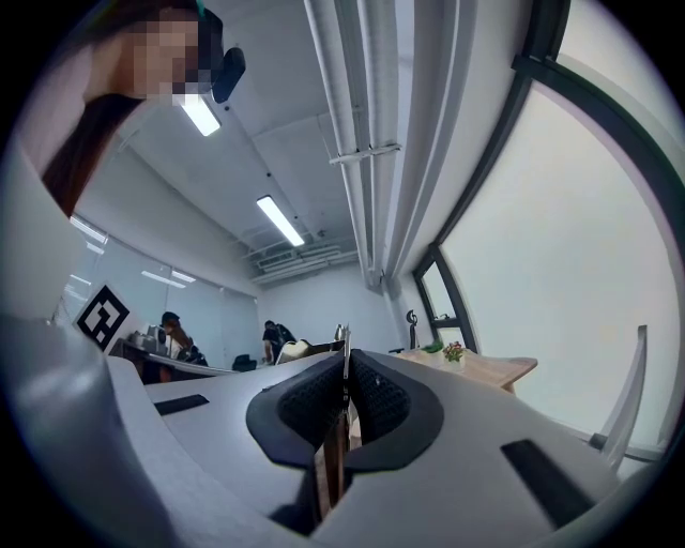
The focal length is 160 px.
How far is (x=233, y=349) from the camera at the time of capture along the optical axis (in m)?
2.56

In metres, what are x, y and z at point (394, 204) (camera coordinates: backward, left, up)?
(-1.389, -0.431, 0.616)

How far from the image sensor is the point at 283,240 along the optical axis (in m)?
3.42

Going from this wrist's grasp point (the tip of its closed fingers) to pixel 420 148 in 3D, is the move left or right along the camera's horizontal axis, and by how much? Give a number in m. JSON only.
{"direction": "right", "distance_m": 0.481}

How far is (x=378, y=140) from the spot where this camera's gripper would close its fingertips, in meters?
1.05

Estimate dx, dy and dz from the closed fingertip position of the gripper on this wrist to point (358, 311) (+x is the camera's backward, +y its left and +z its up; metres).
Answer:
(-3.412, -0.244, -0.834)

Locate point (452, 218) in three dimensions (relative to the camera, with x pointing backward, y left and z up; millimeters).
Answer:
(-1217, -904, 460)

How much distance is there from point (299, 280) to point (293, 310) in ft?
2.48

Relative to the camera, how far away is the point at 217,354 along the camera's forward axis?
2.17 metres

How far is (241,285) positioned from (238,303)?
41.0 cm

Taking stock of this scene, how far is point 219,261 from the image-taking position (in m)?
2.72

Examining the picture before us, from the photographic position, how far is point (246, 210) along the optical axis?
2538 mm

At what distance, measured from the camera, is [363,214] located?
1.36 metres

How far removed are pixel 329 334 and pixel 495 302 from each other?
3127 mm

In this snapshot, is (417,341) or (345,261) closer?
(417,341)

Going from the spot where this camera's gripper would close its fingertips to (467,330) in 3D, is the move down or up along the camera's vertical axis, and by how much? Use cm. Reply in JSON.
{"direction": "down", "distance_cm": 50.4}

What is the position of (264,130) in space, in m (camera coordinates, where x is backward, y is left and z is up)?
(-1.362, 0.935, 1.614)

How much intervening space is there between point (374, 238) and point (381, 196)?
0.65m

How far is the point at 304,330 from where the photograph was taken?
11.604 ft

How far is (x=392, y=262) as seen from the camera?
2.57 metres

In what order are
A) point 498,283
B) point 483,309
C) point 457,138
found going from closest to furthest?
point 457,138 < point 498,283 < point 483,309

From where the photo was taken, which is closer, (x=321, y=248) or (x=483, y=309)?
(x=483, y=309)

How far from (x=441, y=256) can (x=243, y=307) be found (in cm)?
384.5

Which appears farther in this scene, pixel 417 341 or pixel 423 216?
pixel 417 341

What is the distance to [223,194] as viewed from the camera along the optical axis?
2.10m

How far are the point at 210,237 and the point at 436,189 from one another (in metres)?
3.64

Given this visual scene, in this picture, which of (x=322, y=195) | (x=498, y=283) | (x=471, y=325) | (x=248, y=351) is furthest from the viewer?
(x=248, y=351)
